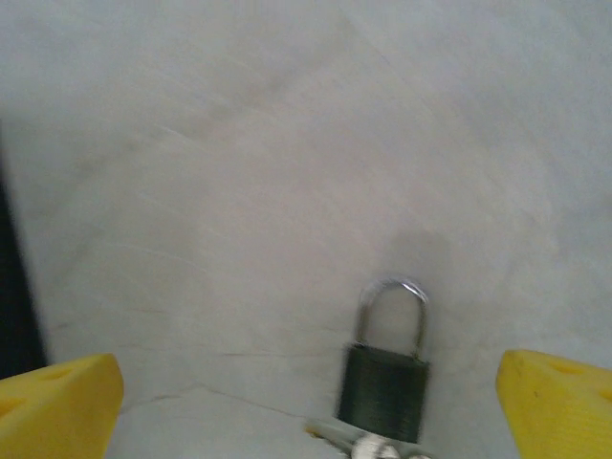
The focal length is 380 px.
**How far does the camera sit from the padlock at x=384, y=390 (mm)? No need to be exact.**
133 millimeters

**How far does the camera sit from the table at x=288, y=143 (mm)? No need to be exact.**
168 millimeters

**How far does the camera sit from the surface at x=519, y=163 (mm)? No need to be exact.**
142 millimeters

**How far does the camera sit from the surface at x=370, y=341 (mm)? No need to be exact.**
152 millimeters

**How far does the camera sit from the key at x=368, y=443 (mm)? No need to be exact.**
149 millimeters

